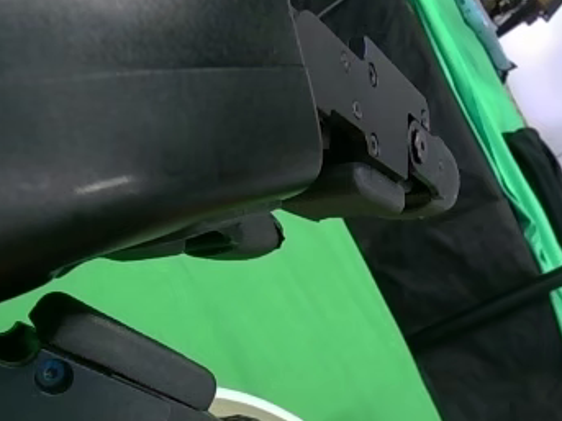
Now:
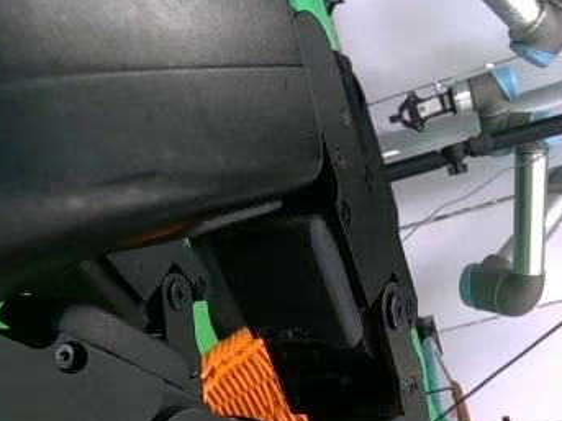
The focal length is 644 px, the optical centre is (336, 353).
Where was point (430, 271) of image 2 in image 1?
out of view
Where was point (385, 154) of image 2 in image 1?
out of view
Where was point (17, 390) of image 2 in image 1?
on the gripper
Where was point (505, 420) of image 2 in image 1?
out of view
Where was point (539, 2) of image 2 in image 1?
out of view
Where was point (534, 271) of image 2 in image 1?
out of view
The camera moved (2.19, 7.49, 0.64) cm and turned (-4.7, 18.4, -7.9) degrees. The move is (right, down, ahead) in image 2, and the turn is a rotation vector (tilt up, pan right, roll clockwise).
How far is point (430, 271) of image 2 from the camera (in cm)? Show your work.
In image 1: out of view, so can't triangulate
Estimated depth: about 209.8 cm
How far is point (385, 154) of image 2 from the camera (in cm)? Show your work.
In image 1: out of view, so can't triangulate
Estimated depth: about 166.5 cm
